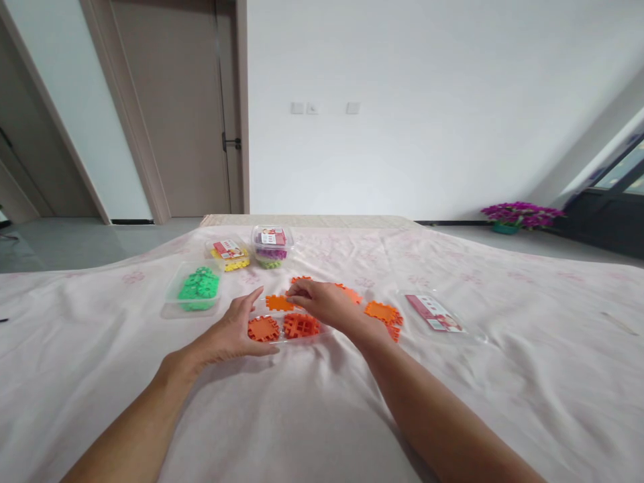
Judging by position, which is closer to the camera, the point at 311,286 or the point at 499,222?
the point at 311,286

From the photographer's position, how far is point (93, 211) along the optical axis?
1578 millimetres

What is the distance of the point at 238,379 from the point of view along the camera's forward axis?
0.964 ft

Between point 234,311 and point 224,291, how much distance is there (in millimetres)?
155

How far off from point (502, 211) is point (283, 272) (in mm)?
2726

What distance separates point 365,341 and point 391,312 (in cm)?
21.5

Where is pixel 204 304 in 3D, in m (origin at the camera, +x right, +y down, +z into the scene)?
(-0.243, 0.176, 0.391)

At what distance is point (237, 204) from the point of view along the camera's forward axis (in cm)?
201.4

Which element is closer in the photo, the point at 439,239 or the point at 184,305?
the point at 184,305

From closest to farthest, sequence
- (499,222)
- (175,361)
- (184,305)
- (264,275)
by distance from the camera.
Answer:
1. (175,361)
2. (184,305)
3. (264,275)
4. (499,222)

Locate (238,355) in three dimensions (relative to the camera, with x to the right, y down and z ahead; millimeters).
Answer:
(-116, 211, 275)

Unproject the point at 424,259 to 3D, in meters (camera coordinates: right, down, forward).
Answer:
(0.307, 0.075, 0.778)

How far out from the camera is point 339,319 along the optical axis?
30.5cm

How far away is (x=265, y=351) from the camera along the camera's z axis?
29.4 cm

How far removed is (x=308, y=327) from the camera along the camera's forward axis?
0.384 meters

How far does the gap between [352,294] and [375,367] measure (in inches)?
9.14

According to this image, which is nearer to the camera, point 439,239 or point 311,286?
point 311,286

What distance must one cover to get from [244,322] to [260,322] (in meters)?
0.075

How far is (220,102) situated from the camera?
1413 millimetres

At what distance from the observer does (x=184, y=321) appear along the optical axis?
34.9 centimetres

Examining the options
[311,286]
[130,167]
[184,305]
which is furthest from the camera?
[130,167]

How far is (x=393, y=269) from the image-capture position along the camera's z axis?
67.7cm

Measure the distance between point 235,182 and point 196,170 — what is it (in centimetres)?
37.0
